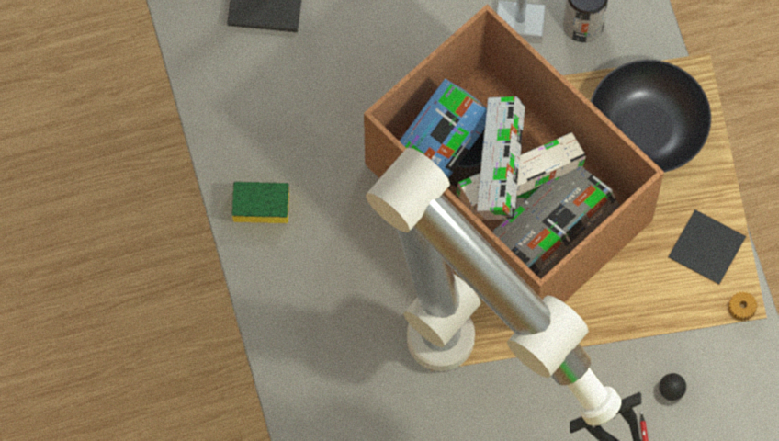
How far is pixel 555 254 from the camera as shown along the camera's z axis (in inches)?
181.48

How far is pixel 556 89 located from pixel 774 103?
101.9cm

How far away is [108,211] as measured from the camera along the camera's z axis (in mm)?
5465

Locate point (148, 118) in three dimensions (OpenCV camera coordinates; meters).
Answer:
(-0.441, -0.187, 5.526)

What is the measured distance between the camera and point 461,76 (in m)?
4.777

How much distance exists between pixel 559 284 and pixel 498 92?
395 millimetres

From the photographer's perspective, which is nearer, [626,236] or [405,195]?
[405,195]

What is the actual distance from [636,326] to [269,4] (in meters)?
0.787

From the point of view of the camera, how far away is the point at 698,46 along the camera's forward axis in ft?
18.280

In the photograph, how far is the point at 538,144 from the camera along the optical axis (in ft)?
15.649

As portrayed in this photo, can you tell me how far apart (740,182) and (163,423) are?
113.2 centimetres

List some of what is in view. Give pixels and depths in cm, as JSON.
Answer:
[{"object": "sponge", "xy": [260, 202], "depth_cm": 470.7}, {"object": "ball", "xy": [672, 387], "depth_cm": 459.9}]

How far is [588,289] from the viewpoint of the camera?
15.395 ft

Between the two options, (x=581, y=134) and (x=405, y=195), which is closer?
(x=405, y=195)

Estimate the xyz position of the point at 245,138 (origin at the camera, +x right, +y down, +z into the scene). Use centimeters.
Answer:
(-22.8, -13.0, 478.0)

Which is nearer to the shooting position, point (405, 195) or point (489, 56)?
point (405, 195)

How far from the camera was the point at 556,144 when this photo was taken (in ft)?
15.208

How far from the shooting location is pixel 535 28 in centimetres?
482.6
